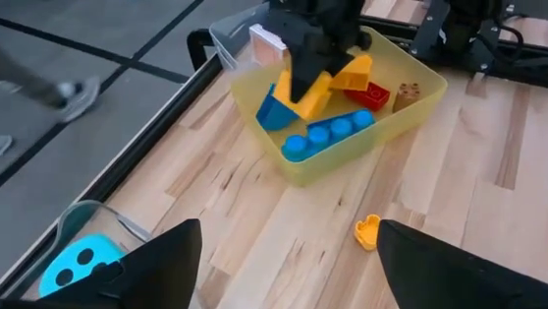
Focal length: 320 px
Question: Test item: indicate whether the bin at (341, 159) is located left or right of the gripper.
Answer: right

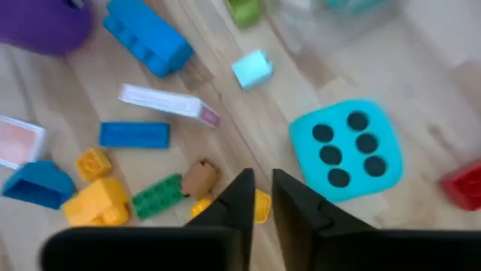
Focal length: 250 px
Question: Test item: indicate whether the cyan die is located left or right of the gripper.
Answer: right

